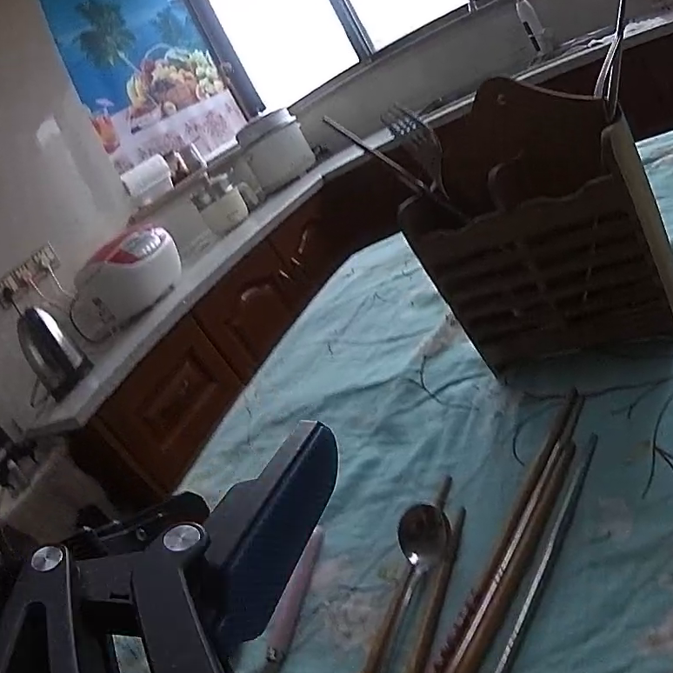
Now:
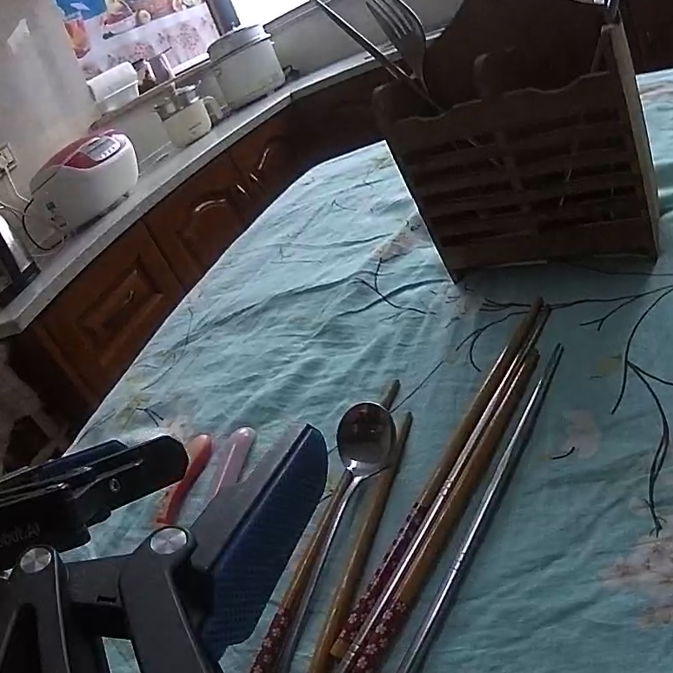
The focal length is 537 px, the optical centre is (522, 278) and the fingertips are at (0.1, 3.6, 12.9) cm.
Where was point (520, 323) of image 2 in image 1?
[557, 414]
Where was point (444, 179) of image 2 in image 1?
[474, 285]
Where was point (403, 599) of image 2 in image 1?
out of view
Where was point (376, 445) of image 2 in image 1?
[433, 540]
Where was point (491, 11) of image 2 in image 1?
[498, 119]
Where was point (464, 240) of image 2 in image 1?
[500, 338]
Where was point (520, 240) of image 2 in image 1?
[551, 333]
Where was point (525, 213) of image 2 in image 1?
[553, 309]
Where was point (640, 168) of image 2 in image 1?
[654, 259]
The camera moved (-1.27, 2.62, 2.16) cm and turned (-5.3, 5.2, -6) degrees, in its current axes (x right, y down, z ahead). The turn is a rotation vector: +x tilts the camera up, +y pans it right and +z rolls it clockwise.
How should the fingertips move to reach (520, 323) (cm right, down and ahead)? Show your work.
Same point in image 1: (557, 414)
Lens distortion: too large to triangulate
Depth: about 28.0 cm
Right of the camera = (x - centre x) * depth / focal length = (520 - 522) * 28.0 / 537 = -0.1 cm
Down from the camera = (y - centre y) * depth / focal length = (323 - 278) * 28.0 / 537 = 2.3 cm
Offset = (right, down, depth) - fingertips = (-0.1, 2.3, 28.0) - (0.1, 3.6, 12.9) = (-0.2, -1.3, 15.1) cm
Between the fingers? no
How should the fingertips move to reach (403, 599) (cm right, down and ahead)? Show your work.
Same point in image 1: out of view, so can't triangulate
Depth: about 16.5 cm
Right of the camera: about -4.3 cm
Down from the camera: about 11.6 cm
Offset = (right, down, depth) - fingertips = (-4.3, 11.6, 16.5) - (0.1, 3.6, 12.9) = (-4.4, 8.0, 3.6) cm
Between the fingers? no
